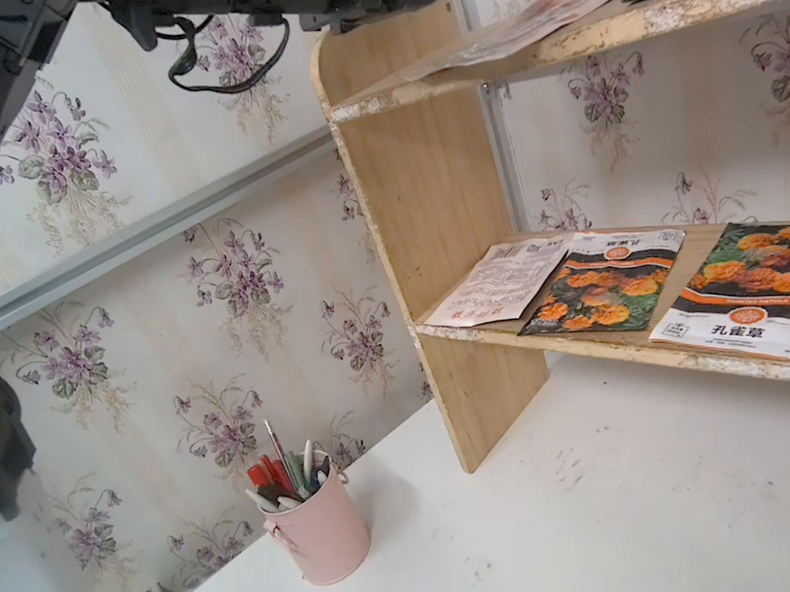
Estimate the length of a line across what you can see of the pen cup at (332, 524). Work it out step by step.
Physical size ≈ 8.5 cm
Edge pixels: (292, 556), (355, 507)
Apparent size = √((355 - 292)² + (556 - 507)²) = 80 px
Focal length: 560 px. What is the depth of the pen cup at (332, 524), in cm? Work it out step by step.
Depth = focal length · physical size / apparent size = 560 · 8.5 / 80 = 59.5 cm
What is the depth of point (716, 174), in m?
0.666
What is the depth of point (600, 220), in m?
0.827
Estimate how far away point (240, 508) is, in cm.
81.5
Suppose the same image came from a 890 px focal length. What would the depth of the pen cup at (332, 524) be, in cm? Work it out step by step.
Depth = focal length · physical size / apparent size = 890 · 8.5 / 80 = 94.6 cm
